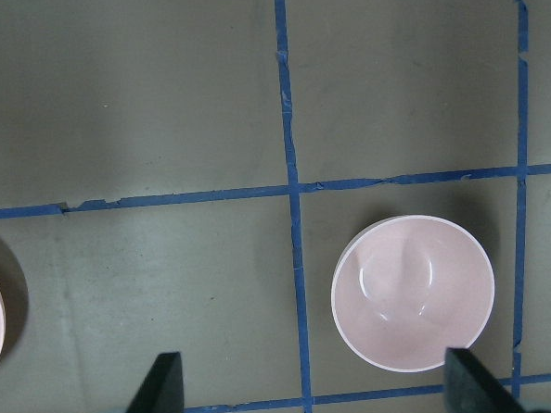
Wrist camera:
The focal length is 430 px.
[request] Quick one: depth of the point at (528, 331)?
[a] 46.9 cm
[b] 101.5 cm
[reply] [a]
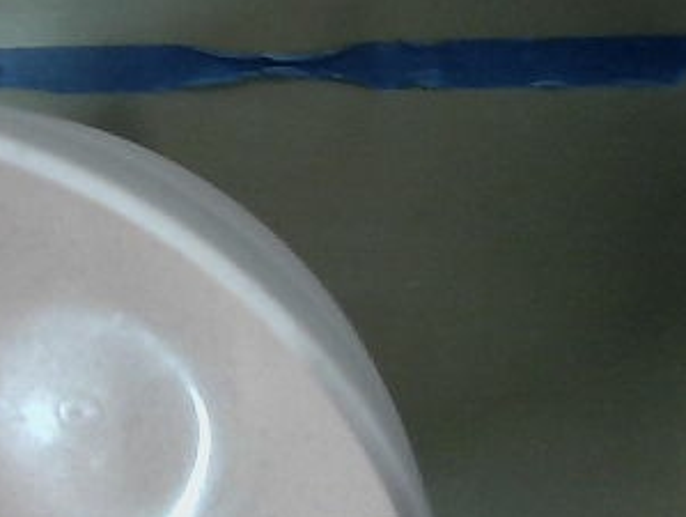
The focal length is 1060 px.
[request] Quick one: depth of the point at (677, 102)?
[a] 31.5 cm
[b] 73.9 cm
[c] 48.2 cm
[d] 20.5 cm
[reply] [d]
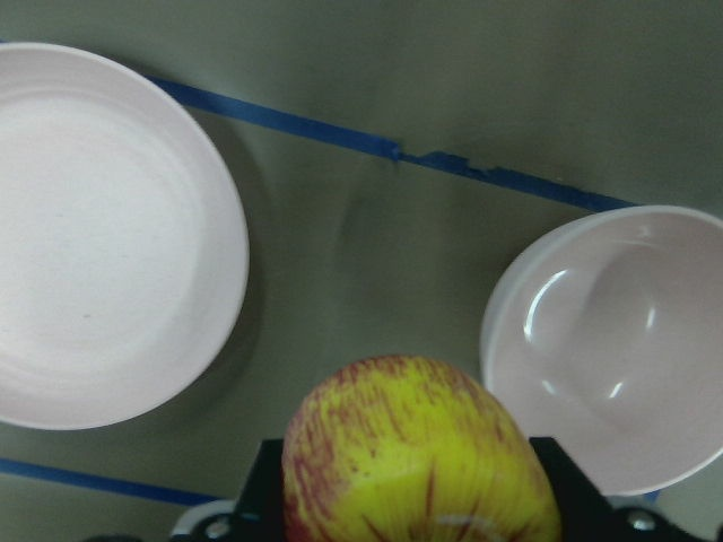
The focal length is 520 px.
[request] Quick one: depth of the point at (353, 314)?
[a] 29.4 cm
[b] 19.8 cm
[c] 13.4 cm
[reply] [a]
